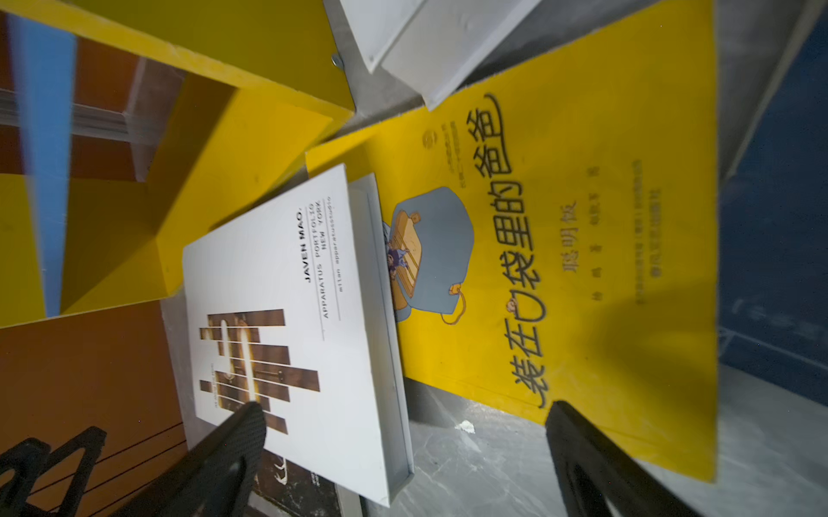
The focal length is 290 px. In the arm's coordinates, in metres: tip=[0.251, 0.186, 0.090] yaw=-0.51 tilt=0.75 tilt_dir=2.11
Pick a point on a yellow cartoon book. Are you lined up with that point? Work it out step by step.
Yellow cartoon book: pixel (559, 250)
Spot straight below the gripper: (481, 347)
Offset right in the image ≈ 0.033 m
Offset up in the image ≈ 0.048 m
Image right, in the arm's axes = (cos(yaw), sin(yaw)) = (cos(-0.51), sin(-0.51)) = (0.873, -0.488)
Image up, in the arm's axes = (-sin(yaw), cos(yaw)) = (0.488, 0.873)
Move = offset right × image right + offset up × image up = 0.033 × (0.873, -0.488) + 0.048 × (0.488, 0.873) = (0.052, 0.026) m
Goal = tip + move = (0.251, 0.186) + (0.052, 0.026) = (0.303, 0.212) m
Distance to move = √(0.052² + 0.026²) = 0.058 m
Lined up (within 0.02 m)? 0.058 ≥ 0.02, so no
